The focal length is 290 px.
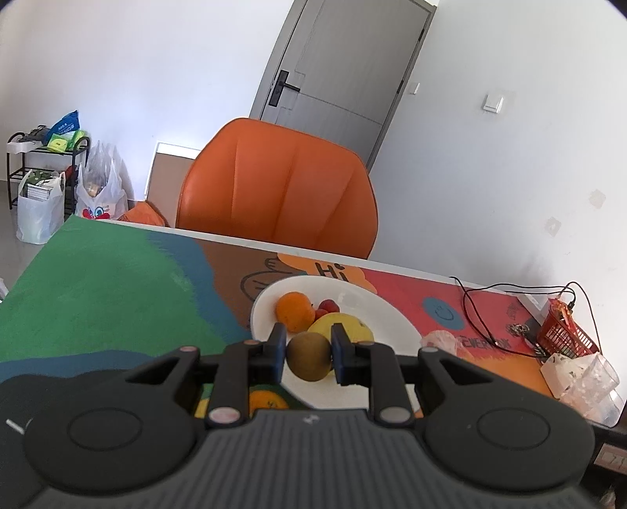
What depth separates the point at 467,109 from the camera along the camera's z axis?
3.668ft

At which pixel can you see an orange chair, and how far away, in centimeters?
[278,196], 69.9 centimeters

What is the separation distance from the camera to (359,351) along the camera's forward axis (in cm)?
10.7

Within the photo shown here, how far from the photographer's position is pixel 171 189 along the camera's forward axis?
1.549m

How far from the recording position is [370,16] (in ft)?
4.316

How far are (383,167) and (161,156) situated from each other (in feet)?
4.528

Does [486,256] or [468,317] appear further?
[486,256]

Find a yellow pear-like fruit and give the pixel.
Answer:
(345, 326)

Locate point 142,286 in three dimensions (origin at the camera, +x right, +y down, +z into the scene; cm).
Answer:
(-18.9, 2.9, 29.0)

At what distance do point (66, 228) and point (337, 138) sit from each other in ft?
5.678

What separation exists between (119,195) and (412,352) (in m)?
1.735

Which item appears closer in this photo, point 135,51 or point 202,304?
point 202,304

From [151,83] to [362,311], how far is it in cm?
173.9

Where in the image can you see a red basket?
(564, 333)

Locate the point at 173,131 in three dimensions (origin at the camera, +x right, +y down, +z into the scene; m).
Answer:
(-0.816, -0.774, 1.486)

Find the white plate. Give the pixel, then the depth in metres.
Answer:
(388, 313), 0.353 metres

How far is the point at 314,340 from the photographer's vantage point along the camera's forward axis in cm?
13.1

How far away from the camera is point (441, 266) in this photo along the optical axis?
120.8cm

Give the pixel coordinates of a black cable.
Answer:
(475,318)

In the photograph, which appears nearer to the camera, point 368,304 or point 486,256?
point 368,304

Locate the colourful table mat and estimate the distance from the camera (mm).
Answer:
(110,282), 272 mm

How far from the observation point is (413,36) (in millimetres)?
1427

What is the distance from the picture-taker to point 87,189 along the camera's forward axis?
127.5 centimetres
